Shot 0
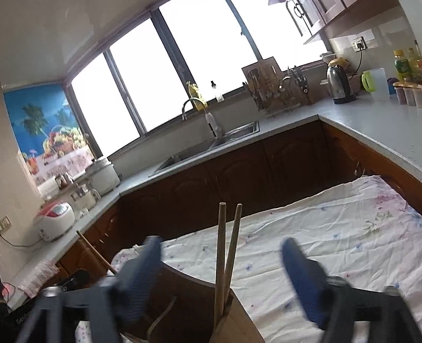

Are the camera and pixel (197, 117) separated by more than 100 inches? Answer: No.
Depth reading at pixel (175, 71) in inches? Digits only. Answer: 69.5
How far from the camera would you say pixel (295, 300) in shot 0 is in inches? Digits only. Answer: 9.9
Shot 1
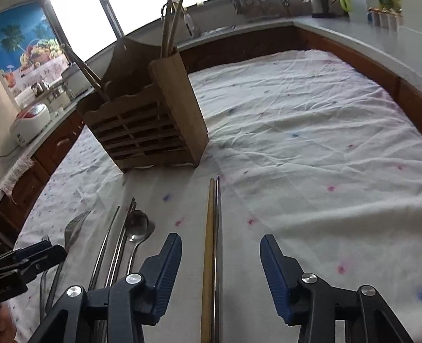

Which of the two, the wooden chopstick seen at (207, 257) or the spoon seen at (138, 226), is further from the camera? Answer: spoon
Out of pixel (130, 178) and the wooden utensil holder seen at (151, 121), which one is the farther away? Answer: pixel (130, 178)
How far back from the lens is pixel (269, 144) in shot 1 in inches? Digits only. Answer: 9.8
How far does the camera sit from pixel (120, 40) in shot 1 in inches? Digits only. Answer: 8.9
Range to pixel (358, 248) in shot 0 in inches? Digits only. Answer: 10.5
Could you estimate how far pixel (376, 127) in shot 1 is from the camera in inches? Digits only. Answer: 8.0
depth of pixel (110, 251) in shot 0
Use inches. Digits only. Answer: 46.7
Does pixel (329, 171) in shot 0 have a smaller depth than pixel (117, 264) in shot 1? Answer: No.
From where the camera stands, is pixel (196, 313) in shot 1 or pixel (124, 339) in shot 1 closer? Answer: pixel (124, 339) in shot 1
